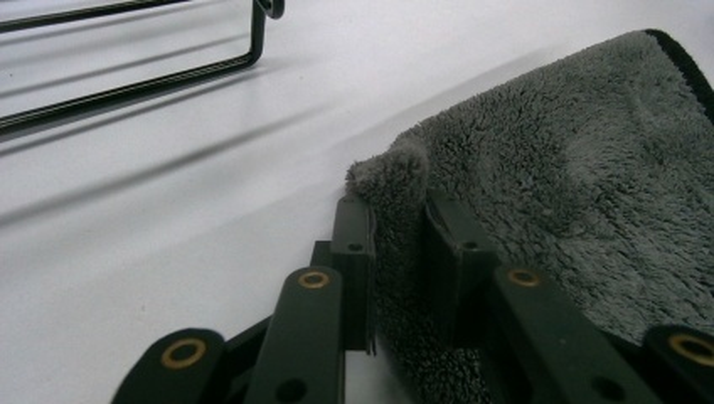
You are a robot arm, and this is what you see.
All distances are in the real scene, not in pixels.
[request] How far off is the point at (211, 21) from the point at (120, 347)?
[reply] Roughly 112 millimetres.
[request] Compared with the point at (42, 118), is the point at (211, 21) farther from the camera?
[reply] Yes.
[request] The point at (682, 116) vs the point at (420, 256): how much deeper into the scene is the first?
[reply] Roughly 29 millimetres.
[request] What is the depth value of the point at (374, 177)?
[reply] Roughly 87 millimetres.
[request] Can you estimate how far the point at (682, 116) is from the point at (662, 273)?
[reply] Roughly 55 millimetres.
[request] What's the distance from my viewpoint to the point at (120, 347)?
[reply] Roughly 88 millimetres.
